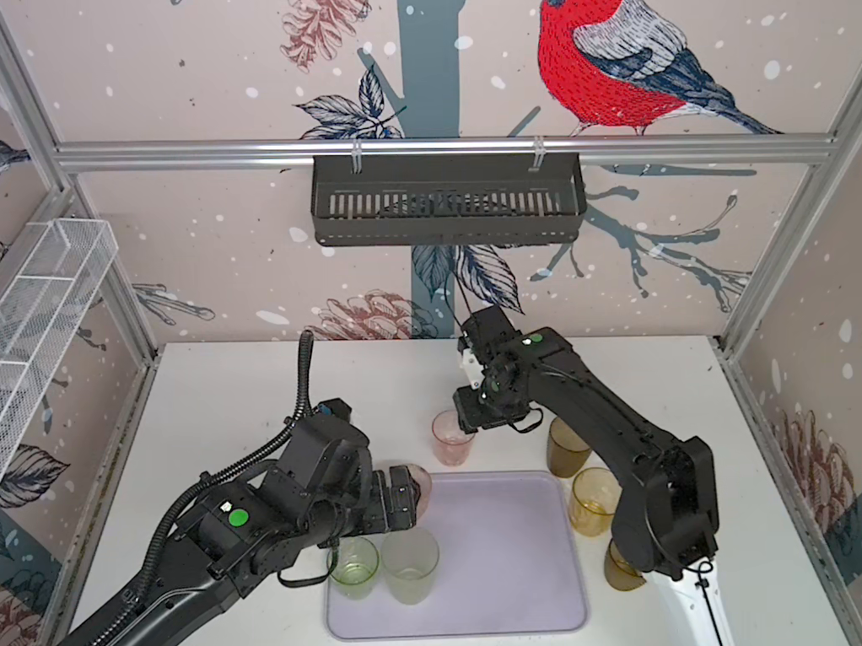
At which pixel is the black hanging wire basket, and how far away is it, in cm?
(386, 201), 107.5 cm
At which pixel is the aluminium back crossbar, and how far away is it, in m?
(808, 150), 0.926 m
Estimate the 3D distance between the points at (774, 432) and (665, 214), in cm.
45.2
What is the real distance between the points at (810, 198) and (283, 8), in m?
0.86
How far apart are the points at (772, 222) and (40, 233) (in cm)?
117.6
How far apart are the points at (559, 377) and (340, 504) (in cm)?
29.0
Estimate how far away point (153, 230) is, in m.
1.07
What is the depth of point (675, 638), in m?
0.65
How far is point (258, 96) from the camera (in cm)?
91.0
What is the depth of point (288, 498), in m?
0.53
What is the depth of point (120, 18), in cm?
82.6
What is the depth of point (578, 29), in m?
0.85
